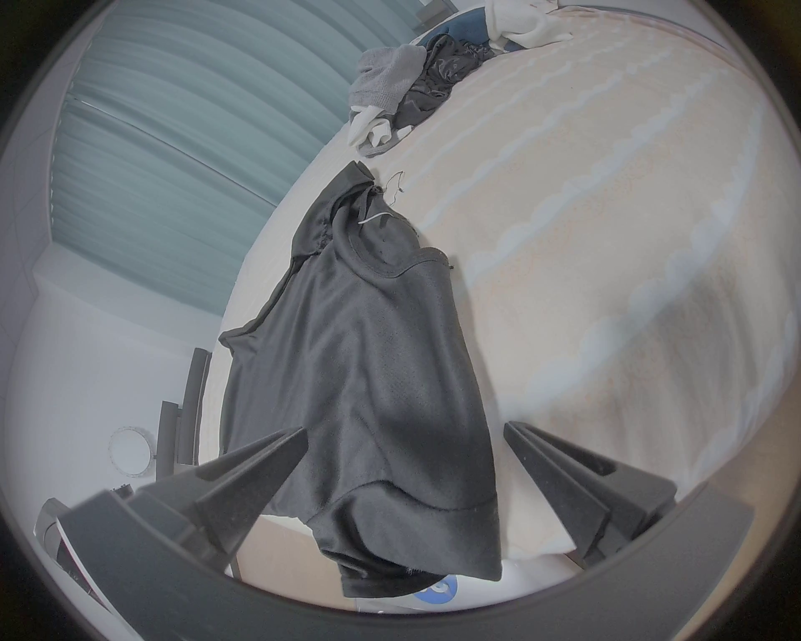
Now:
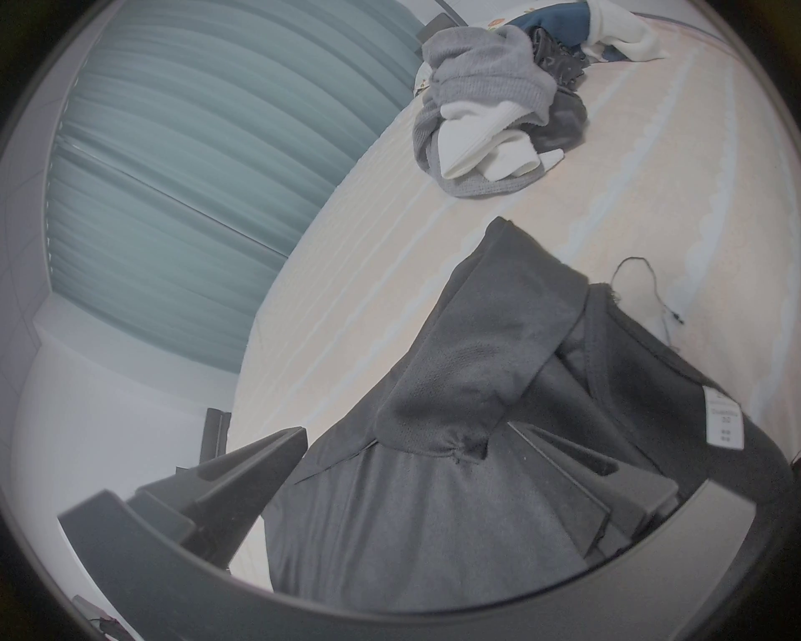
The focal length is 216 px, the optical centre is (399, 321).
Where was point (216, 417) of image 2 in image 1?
[202, 358]
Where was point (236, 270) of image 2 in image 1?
[229, 216]
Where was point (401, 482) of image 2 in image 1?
[298, 288]
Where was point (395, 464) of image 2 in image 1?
[298, 282]
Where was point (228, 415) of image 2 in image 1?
[210, 354]
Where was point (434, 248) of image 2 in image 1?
hidden
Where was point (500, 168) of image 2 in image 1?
[375, 140]
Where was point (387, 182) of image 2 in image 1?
[347, 146]
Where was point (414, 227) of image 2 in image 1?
hidden
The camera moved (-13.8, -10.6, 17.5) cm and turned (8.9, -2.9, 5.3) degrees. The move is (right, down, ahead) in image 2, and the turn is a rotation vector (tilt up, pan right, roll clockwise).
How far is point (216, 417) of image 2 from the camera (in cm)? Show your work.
In image 1: (202, 358)
Lens distortion: too large to triangulate
Estimated depth ≈ 165.9 cm
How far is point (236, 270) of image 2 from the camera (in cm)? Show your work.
In image 1: (229, 216)
Lens distortion: too large to triangulate
Estimated depth ≈ 133.2 cm
